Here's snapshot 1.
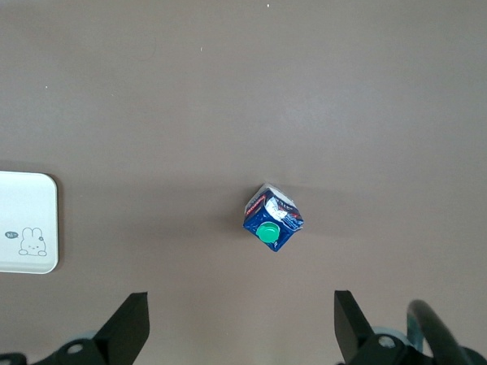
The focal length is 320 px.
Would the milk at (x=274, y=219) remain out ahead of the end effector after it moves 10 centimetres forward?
Yes.
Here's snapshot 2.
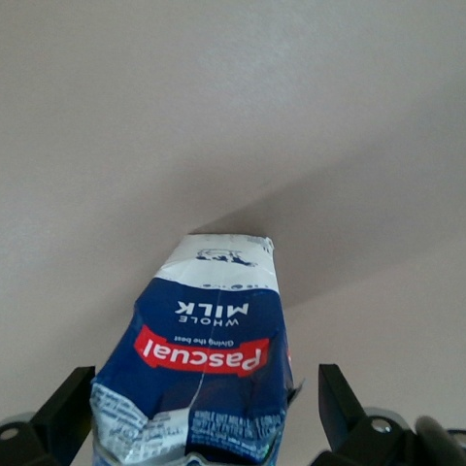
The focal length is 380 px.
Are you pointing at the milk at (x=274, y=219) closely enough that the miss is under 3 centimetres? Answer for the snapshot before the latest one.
No.
